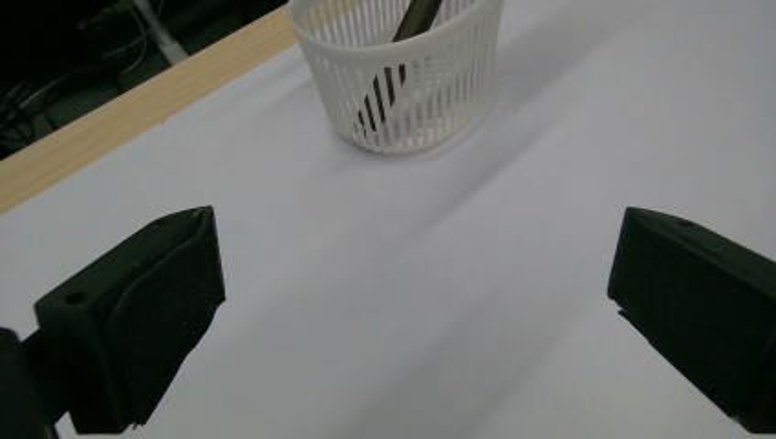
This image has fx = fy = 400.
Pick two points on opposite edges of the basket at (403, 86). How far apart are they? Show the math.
True span: about 11.6 cm
Opposite edges: (313, 76), (493, 76)
Span in pixels = 493 - 313 = 180 px
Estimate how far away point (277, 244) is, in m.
0.245
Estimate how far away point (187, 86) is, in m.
0.374
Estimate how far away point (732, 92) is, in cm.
27.1
